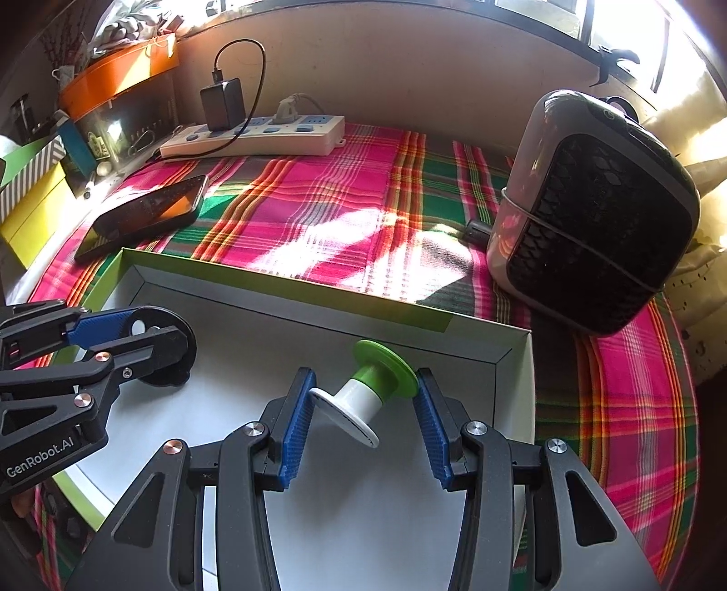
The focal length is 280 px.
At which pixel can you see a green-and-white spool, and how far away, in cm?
(368, 393), 10.1 cm

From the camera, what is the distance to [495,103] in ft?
0.898

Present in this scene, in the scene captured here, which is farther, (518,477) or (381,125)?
(381,125)

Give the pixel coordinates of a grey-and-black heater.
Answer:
(595,213)

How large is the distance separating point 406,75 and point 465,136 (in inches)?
4.80

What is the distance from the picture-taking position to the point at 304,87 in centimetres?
32.8

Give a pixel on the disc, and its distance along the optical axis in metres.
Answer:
(186,354), 0.123 metres

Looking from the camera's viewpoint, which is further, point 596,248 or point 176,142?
point 176,142

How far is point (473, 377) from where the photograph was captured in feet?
0.431

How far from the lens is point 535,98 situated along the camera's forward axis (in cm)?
24.1

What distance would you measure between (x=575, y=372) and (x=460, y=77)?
1.203 ft

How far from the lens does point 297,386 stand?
103 millimetres

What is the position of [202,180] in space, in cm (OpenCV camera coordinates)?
(-15.4, -12.2, 22.1)

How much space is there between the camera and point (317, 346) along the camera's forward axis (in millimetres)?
140

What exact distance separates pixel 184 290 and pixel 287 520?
0.471 feet

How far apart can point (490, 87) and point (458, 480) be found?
1.362 feet

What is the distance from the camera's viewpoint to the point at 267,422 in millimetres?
83

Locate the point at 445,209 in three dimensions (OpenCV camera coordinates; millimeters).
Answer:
(70, -80, 218)

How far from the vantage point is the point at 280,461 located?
7.0 cm
